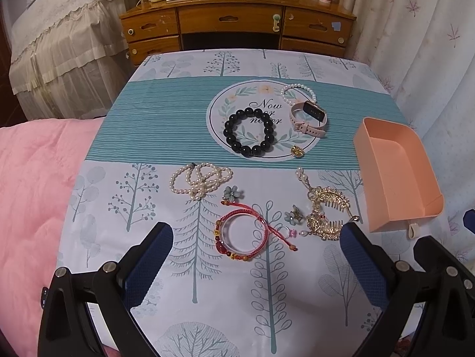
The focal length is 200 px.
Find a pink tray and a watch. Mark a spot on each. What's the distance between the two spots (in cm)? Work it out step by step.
Pink tray: pixel (402, 191), depth ≈ 27.0 cm
Watch: pixel (309, 107), depth ≈ 34.1 cm
Difference across the image ≈ 20.8 cm
Depth difference = 34.1 − 27.0 = 7.1 cm
Total distance = √(difference across the image² + depth difference²) = √(20.8² + 7.1²) = 22.0 cm
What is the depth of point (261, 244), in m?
0.22
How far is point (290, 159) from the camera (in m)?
0.29
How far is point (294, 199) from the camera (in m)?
0.26
